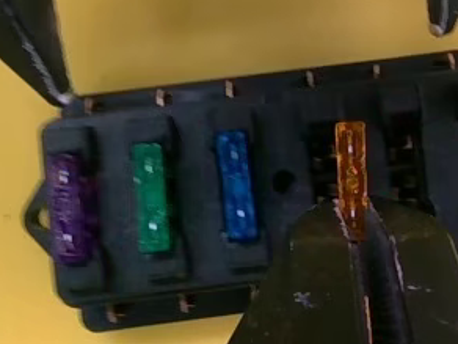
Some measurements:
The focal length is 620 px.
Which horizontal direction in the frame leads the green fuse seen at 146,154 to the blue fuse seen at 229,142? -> right
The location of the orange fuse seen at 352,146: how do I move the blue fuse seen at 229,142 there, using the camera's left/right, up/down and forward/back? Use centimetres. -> right: 2 cm, then down: 0 cm, then back: 1 cm
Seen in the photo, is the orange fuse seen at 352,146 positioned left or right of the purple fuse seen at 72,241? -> right
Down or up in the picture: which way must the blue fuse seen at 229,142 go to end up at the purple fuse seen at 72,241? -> down
